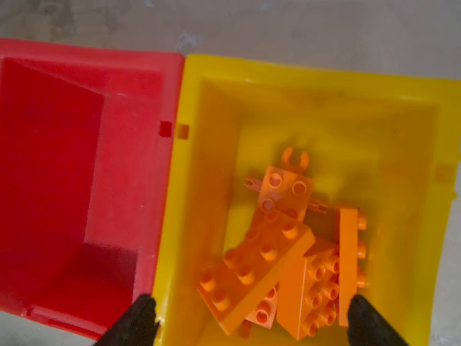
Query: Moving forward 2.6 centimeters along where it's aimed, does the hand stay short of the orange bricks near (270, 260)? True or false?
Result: true
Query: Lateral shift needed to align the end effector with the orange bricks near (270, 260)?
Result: 1.3 centimeters right
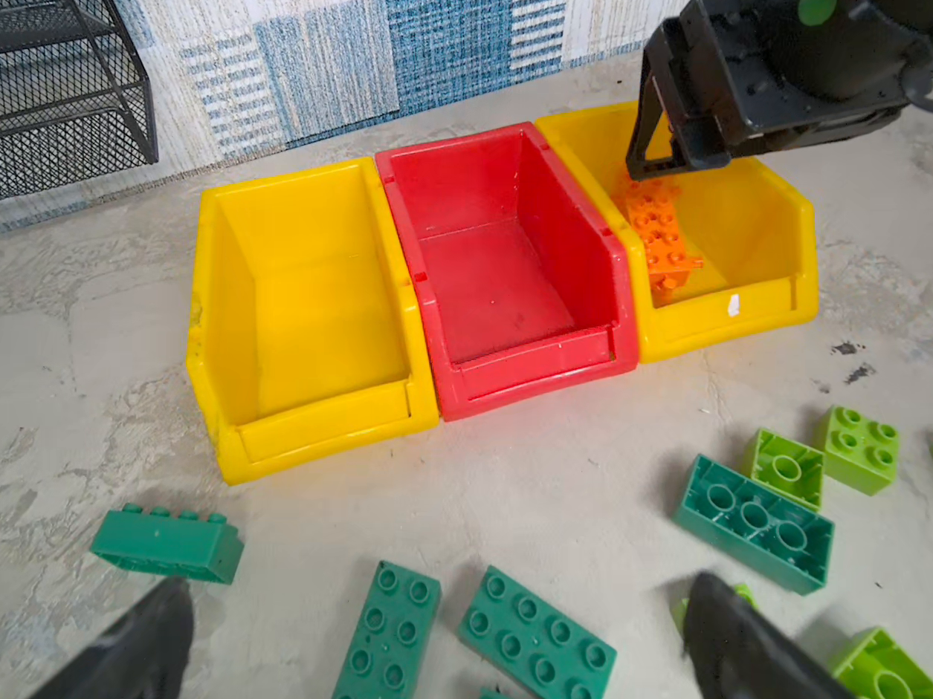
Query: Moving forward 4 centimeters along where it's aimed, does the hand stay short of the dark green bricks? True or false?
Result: true
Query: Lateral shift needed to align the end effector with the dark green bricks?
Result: 2.2 centimeters left
